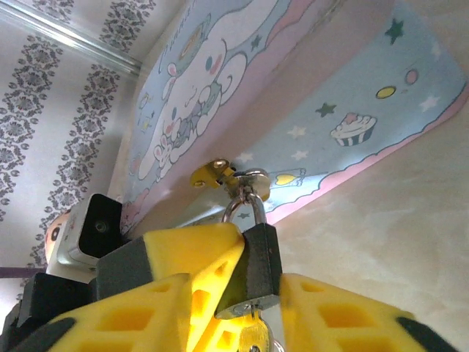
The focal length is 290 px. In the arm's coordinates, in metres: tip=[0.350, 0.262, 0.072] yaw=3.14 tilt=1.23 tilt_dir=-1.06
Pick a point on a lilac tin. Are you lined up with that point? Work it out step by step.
Lilac tin: at (308, 94)
Where the gripper would land, going straight down: (257, 290)
Offset right in the image ≈ 0.039 m
Offset up in the image ≈ 0.054 m
Image right, in the arm's axes = (cos(yaw), sin(yaw)) = (cos(3.14), sin(3.14)) = (-1.000, 0.002)
Image up, in the arm's axes = (-sin(yaw), cos(yaw)) = (-0.002, -1.000)
Move = offset right × image right + offset up × image up = 0.039 × (-1.000, 0.002) + 0.054 × (-0.002, -1.000) = (-0.039, -0.054) m
New position = tip + move = (0.350, 0.262) + (-0.039, -0.054) = (0.311, 0.208) m
Length of the move = √((-0.039)² + (-0.054)²) = 0.067 m
Lined up (within 0.02 m)? 0.067 ≥ 0.02, so no
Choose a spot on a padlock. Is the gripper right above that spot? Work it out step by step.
Padlock: at (260, 264)
Where the gripper would land, going straight down: (257, 290)
Offset right in the image ≈ 0.000 m
Offset up in the image ≈ 0.009 m
Image right, in the arm's axes = (cos(yaw), sin(yaw)) = (cos(3.14), sin(3.14)) = (-1.000, 0.002)
Image up, in the arm's axes = (-sin(yaw), cos(yaw)) = (-0.002, -1.000)
Move = offset right × image right + offset up × image up = 0.000 × (-1.000, 0.002) + 0.009 × (-0.002, -1.000) = (0.000, -0.009) m
New position = tip + move = (0.350, 0.262) + (0.000, -0.009) = (0.350, 0.253) m
Length of the move = √(0.000² + (-0.009)²) = 0.009 m
Lined up (within 0.02 m)? 0.009 < 0.02, so yes
